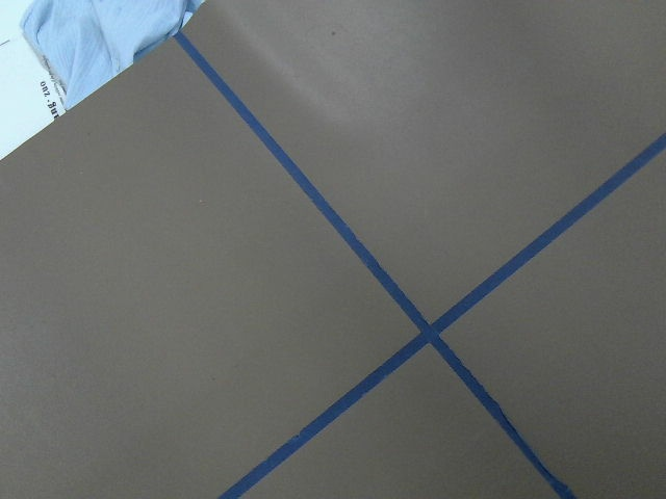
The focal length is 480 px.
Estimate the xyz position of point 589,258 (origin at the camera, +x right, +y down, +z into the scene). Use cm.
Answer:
(21.0, 0.5, 39.8)

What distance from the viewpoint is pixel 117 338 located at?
428 mm

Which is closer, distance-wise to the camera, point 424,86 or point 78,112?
point 424,86

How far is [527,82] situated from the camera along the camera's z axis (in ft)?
1.454

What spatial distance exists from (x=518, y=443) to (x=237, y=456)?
0.221 meters

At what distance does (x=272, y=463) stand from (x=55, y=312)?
240 mm

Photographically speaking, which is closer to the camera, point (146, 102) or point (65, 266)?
point (65, 266)

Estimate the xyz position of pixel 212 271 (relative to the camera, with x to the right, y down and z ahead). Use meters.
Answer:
(-0.108, 0.017, 0.433)

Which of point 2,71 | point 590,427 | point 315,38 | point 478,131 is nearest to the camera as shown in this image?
point 590,427

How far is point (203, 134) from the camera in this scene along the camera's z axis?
1.537 feet

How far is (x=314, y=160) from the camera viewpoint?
1.470ft

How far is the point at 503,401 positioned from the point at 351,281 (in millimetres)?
154

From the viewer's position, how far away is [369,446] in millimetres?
381

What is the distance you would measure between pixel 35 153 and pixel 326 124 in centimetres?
29.5

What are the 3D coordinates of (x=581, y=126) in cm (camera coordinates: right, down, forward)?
(21.9, -11.1, 42.7)

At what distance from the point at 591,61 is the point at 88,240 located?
19.44 inches

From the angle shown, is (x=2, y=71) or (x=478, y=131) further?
(x=2, y=71)

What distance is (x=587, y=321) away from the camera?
0.386 meters

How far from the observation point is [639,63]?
43.5 centimetres

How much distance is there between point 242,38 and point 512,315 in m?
0.371

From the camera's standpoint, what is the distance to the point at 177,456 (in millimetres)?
396

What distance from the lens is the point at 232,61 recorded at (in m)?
0.485

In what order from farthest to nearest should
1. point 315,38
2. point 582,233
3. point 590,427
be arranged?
point 315,38 → point 582,233 → point 590,427
